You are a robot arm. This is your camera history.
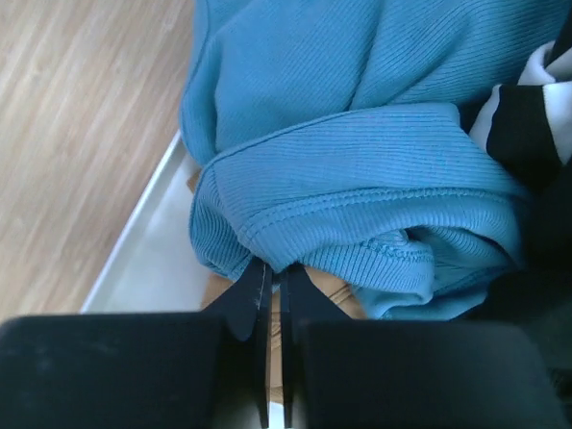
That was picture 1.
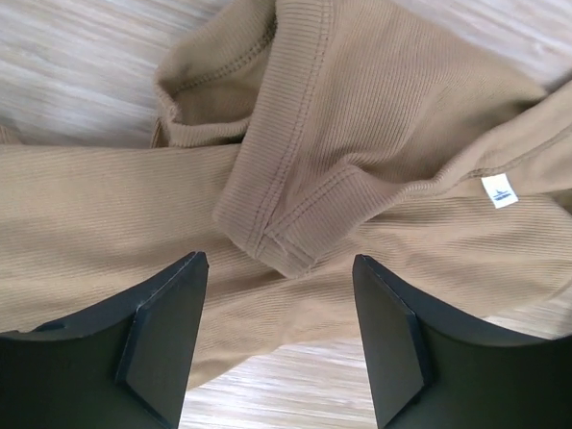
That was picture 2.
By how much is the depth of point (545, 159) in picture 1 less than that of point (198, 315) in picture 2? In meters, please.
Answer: 0.026
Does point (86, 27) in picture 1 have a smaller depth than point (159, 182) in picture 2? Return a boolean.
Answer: false
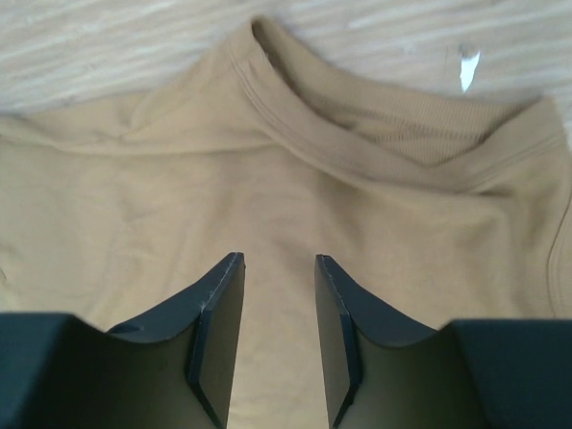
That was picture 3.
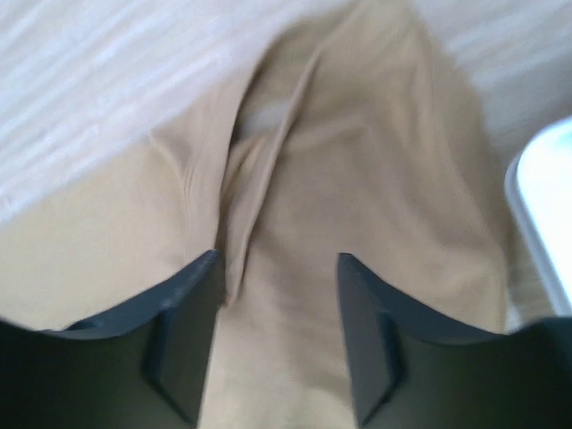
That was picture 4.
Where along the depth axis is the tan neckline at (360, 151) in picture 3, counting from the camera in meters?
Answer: 0.240
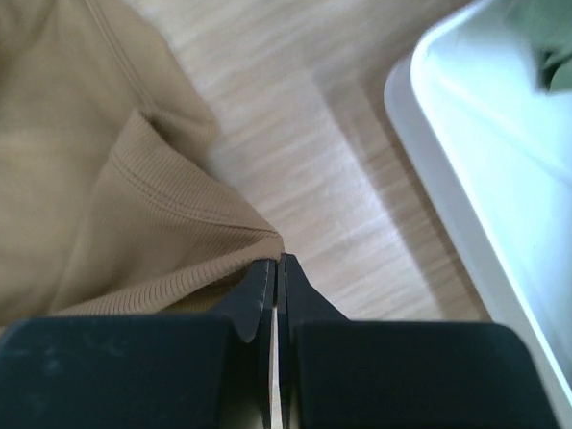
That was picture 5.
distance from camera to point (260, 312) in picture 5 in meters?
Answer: 0.087
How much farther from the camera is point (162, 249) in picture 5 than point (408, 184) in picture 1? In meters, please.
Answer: 0.066
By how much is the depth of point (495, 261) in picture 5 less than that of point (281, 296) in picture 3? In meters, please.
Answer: 0.135
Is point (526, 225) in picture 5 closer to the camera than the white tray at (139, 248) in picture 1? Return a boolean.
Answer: true
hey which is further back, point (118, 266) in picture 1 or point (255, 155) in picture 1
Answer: point (118, 266) in picture 1
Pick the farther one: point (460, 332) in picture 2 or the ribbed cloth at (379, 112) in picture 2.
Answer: ribbed cloth at (379, 112) in picture 2
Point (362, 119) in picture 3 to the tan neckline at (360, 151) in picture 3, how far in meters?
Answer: 0.020
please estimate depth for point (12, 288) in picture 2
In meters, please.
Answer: 0.165
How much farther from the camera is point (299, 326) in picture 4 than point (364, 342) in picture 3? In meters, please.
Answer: 0.170
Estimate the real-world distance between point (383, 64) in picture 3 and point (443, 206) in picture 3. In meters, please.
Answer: 0.095
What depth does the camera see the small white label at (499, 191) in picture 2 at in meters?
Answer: 0.179
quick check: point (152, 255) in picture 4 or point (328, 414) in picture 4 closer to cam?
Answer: point (328, 414) in picture 4
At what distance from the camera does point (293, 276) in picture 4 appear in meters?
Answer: 0.231
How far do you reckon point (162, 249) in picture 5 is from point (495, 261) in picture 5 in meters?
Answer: 0.149
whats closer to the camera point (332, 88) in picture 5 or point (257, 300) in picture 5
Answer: point (257, 300) in picture 5
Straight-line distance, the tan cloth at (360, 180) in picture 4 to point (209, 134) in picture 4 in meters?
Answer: 0.103
